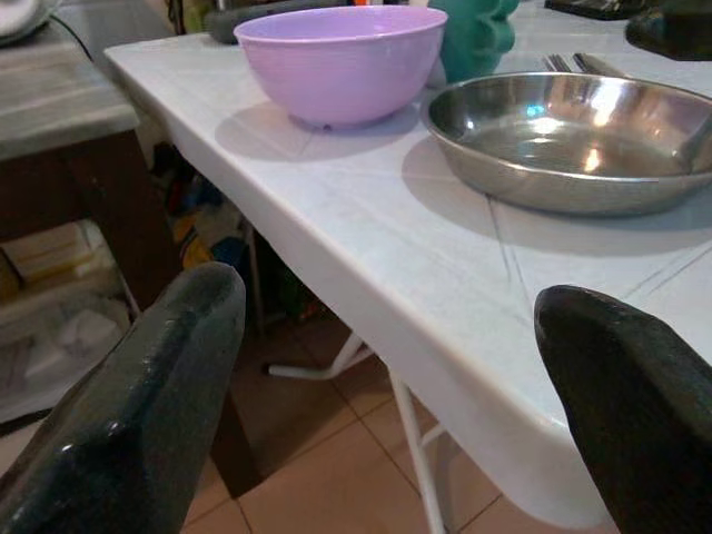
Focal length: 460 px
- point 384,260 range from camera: 198 mm.
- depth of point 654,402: 63 mm.
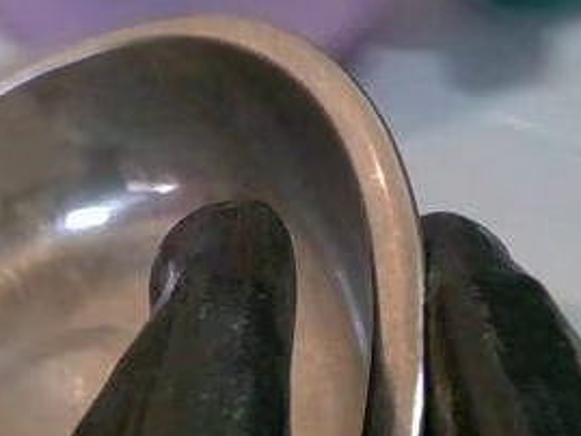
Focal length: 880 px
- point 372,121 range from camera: 105 mm.
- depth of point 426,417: 74 mm.
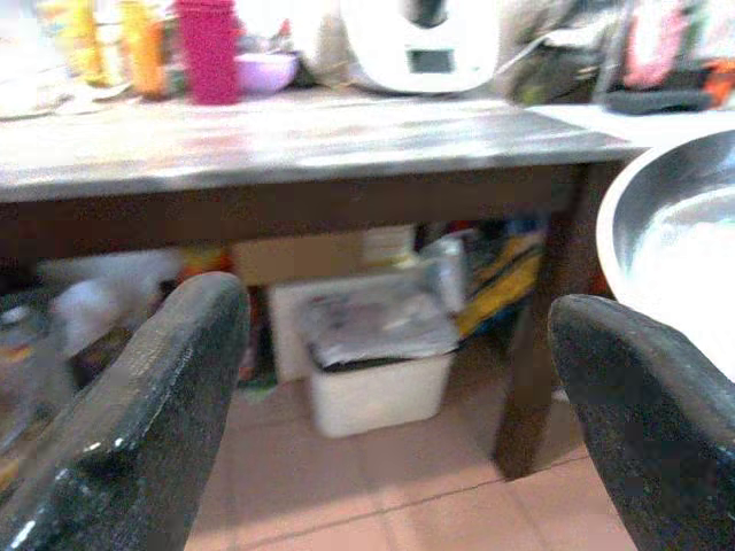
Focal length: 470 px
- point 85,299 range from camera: 988 mm.
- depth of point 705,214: 218 mm.
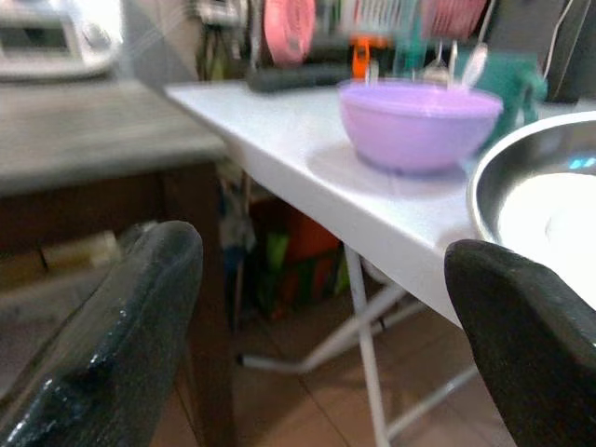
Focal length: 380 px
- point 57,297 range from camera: 805 mm.
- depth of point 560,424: 62 mm.
